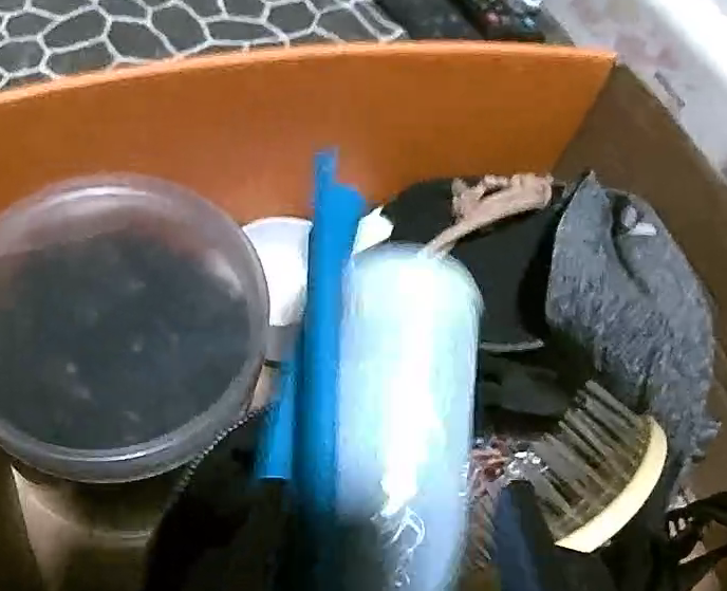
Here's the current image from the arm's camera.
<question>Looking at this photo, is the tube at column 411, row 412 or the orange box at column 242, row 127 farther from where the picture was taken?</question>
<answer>The more distant is the orange box.</answer>
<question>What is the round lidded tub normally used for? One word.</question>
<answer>Storage</answer>
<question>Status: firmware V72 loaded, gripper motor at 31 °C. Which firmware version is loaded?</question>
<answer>Firmware V72</answer>
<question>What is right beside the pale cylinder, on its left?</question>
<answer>A long blue object is right beside it on the left.</answer>
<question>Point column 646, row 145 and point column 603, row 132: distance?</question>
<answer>They're about 2.0 centimetres apart.</answer>
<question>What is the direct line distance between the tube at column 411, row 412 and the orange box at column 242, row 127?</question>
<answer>Best guess: 10.2 centimetres.</answer>
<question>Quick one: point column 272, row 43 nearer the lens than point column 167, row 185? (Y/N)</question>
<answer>N</answer>
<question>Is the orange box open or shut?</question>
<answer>The orange box is open.</answer>
